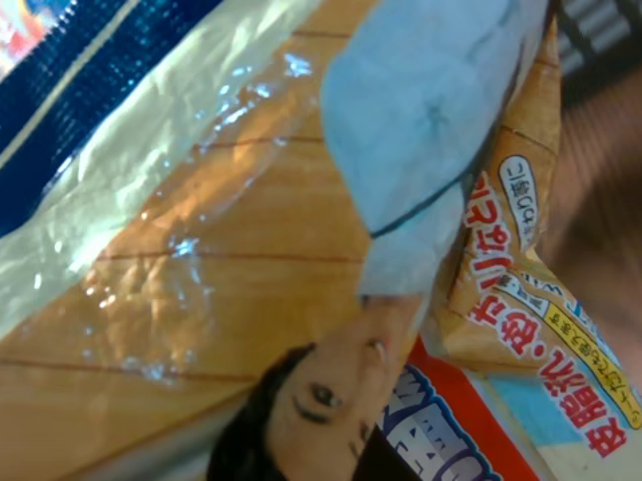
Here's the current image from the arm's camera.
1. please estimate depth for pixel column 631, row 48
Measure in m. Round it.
roughly 0.39 metres
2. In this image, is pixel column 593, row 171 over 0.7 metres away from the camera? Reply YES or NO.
NO
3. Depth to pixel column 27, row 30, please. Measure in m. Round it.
roughly 0.84 metres
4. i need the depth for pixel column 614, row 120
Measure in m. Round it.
roughly 0.41 metres
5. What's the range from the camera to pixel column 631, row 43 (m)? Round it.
roughly 0.39 metres
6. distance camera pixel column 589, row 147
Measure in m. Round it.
roughly 0.42 metres
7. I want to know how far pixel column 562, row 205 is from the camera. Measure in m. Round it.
roughly 0.40 metres
